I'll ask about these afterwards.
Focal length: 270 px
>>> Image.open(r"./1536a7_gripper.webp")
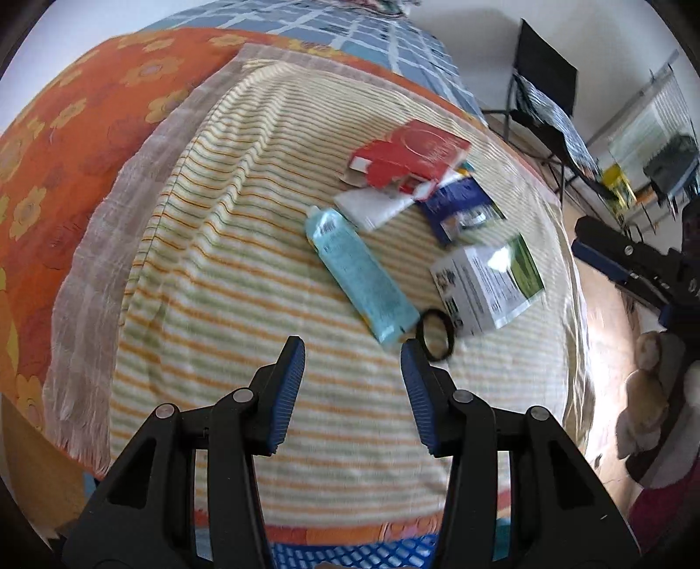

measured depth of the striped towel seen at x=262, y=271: 163 millimeters
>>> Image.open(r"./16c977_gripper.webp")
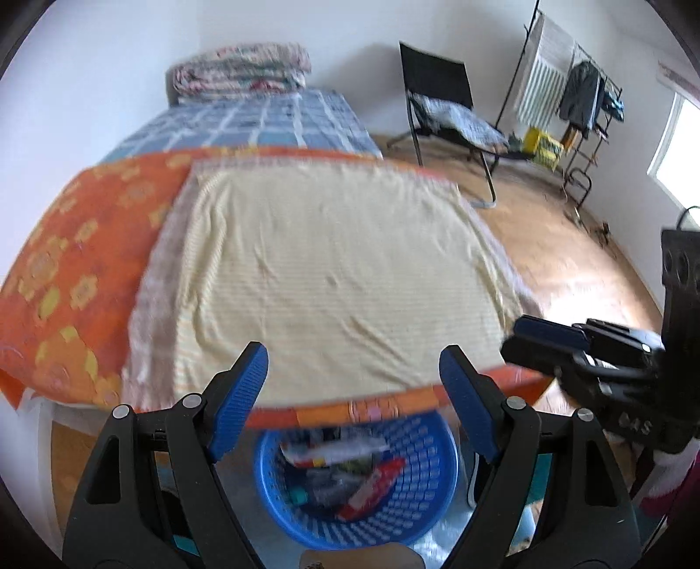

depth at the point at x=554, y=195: 2006 millimeters
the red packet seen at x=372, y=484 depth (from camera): 318 millimeters
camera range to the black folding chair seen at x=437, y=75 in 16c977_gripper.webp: 1329 millimeters
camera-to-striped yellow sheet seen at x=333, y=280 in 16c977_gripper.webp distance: 353 millimeters
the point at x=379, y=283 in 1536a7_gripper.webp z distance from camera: 182 millimeters
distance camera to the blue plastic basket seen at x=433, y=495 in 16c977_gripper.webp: 252 millimeters
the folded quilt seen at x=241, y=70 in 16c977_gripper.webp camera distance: 990 millimeters
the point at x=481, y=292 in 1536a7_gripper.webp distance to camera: 171 millimeters
